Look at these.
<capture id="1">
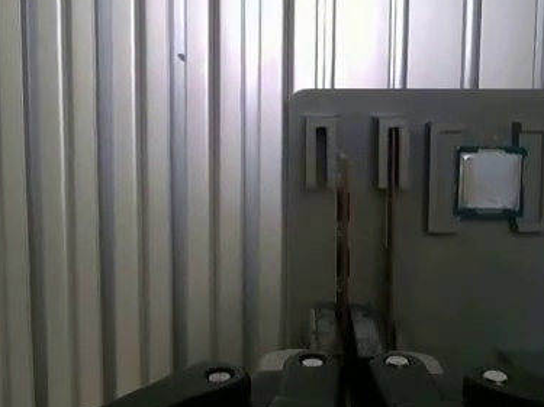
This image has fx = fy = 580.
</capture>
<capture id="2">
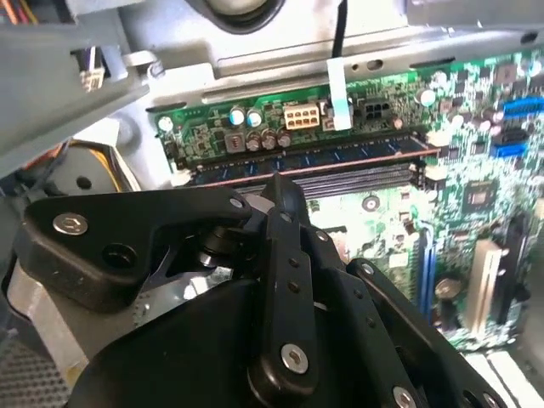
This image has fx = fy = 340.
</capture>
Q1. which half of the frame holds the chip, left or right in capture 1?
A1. right

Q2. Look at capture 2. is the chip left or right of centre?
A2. right

